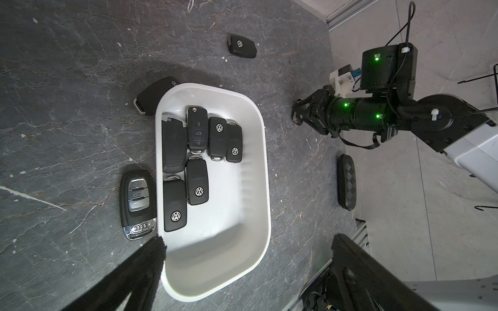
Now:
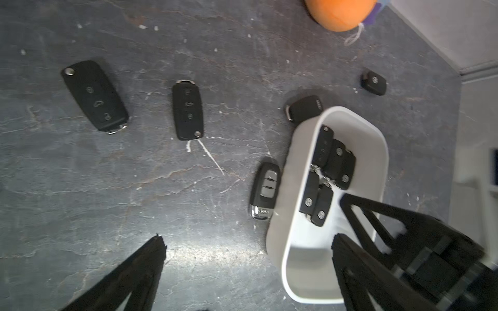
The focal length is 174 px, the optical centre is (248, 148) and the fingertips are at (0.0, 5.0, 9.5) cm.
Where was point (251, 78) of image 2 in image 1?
[64, 77]
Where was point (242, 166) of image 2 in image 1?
[93, 189]
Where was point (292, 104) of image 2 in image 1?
[139, 94]
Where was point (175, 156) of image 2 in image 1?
out of view
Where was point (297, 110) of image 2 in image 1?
[147, 100]
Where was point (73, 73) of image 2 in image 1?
out of view
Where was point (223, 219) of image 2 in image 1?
[89, 260]
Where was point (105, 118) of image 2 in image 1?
out of view
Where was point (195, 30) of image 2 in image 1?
out of view
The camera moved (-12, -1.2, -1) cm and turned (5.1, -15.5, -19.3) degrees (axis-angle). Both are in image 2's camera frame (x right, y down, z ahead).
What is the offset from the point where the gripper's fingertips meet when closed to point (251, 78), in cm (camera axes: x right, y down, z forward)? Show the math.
Same point in image 1: (64, 77)
Lens distortion: small
With the camera's turn undone = (64, 77) rotated by (-5.1, 15.5, 19.3) degrees = (169, 68)
Parallax in x = 169 - 251 = -82 px
Pixels from centre = 169 - 248 = -79 px
Depth = (focal length · move right - pixels from centre · move ahead) / parallax = (174 · (-12) - (-79) · (-1)) / (-82) = (-2088 - 79) / (-82) = -2167 / (-82) = 26.4 cm
Right of the camera ≈ 0.5 cm
Down from the camera ≈ -10.1 cm
From the fingertips = (right, down, depth) - fingertips = (0.5, -10.1, 26.4) - (0.0, 5.0, 9.5) = (0.5, -15.1, 16.9) cm
Between the fingers? no
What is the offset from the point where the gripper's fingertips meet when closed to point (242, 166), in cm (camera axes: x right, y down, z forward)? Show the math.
Same point in image 1: (93, 189)
Lens distortion: small
With the camera's turn undone = (93, 189) rotated by (-5.1, 15.5, 19.3) degrees = (155, 159)
Parallax in x = 155 - 242 = -87 px
Pixels from centre = 155 - 248 = -93 px
Depth = (focal length · move right - pixels from centre · move ahead) / parallax = (174 · (-12) - (-93) · (-1)) / (-87) = (-2088 - 93) / (-87) = -2181 / (-87) = 25.1 cm
Right of the camera ≈ -0.9 cm
Down from the camera ≈ 2.4 cm
From the fingertips = (right, down, depth) - fingertips = (-0.9, 2.4, 25.1) - (0.0, 5.0, 9.5) = (-0.9, -2.6, 15.6) cm
Between the fingers? no
